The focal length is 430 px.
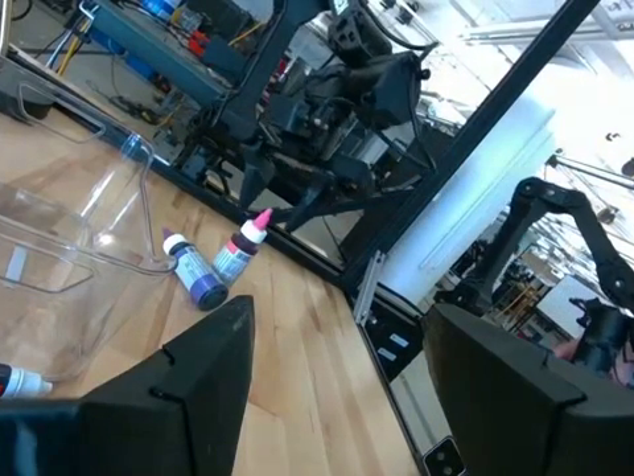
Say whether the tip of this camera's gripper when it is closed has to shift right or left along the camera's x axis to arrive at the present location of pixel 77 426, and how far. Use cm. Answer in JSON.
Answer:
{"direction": "left", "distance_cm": 2.6}

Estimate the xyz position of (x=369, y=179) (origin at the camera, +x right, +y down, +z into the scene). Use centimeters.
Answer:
(5.9, -6.6, 48.8)

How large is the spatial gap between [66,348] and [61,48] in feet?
3.615

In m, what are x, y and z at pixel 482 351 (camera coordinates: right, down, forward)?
(0.031, 0.021, 0.079)

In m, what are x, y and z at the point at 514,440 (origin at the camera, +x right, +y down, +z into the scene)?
(0.033, 0.034, 0.071)

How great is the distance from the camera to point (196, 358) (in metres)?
0.069

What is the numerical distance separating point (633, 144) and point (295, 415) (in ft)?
14.606

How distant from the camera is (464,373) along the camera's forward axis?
0.282 ft

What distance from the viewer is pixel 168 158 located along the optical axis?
0.726 meters

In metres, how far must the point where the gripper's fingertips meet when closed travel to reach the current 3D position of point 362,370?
0.501

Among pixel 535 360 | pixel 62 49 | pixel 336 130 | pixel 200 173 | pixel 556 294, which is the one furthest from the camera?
pixel 556 294

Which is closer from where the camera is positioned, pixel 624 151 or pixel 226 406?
pixel 226 406

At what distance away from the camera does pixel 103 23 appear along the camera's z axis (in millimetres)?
989

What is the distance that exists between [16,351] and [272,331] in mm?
294

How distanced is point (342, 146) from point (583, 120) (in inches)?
164.39

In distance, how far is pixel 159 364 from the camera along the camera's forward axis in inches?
2.65

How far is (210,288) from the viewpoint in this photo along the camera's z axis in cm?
42.4

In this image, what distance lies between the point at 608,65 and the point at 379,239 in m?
3.867

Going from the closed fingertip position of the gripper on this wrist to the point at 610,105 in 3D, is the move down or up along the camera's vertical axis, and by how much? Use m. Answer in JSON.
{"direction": "up", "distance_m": 1.148}

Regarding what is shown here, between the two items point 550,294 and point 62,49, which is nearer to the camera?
point 62,49

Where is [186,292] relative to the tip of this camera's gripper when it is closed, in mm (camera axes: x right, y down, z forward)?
(-139, 35, 320)

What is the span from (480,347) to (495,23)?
15.833ft

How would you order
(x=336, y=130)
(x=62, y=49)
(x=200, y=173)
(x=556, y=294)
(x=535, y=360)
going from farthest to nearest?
(x=556, y=294) → (x=62, y=49) → (x=200, y=173) → (x=336, y=130) → (x=535, y=360)

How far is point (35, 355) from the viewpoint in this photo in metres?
0.240

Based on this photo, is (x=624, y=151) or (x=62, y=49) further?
(x=624, y=151)

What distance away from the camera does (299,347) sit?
50.9 centimetres

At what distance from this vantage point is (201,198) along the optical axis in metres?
0.724
